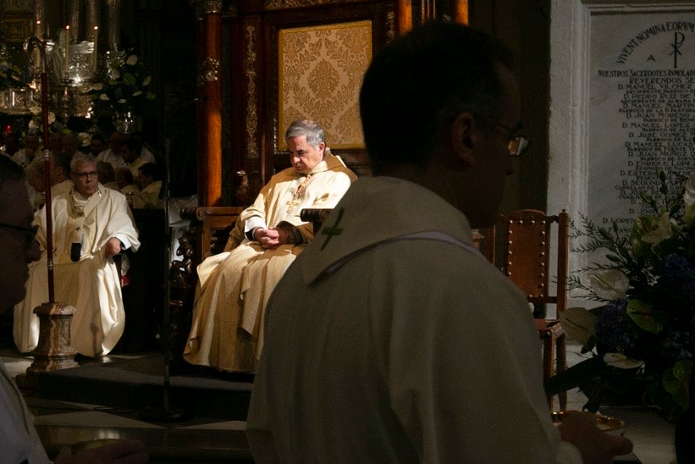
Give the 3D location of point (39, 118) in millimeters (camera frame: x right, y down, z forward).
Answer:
(-3517, -1294, 13082)

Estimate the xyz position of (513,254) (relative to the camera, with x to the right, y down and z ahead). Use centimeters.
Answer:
(90, 12, 643)

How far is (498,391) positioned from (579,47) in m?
5.62

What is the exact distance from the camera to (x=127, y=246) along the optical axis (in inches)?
332

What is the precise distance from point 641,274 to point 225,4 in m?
4.81

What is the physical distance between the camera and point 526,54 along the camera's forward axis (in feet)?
26.3

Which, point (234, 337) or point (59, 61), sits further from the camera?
point (59, 61)

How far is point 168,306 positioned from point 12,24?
1087 cm

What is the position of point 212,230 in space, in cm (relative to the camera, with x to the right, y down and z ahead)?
(-84, -1, 720)

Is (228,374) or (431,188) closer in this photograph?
(431,188)

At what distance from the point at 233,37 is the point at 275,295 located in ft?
19.2

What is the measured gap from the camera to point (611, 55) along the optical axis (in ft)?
22.4

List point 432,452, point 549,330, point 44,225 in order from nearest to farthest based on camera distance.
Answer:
point 432,452 → point 549,330 → point 44,225

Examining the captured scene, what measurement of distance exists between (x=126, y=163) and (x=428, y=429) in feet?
32.8

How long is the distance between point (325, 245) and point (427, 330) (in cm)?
27

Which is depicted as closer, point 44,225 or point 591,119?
point 591,119

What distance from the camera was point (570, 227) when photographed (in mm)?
6794

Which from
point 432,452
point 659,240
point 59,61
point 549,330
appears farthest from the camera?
point 59,61

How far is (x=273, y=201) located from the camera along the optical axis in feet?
22.2

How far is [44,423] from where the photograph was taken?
18.7ft

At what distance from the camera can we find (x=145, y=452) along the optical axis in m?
1.80

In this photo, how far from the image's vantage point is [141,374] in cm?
660

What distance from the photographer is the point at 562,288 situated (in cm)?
629
